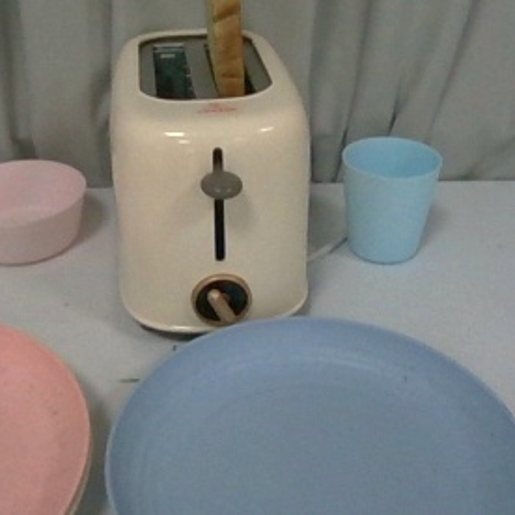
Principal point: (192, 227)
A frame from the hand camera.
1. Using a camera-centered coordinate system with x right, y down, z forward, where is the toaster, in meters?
0.011, -0.034, 0.452
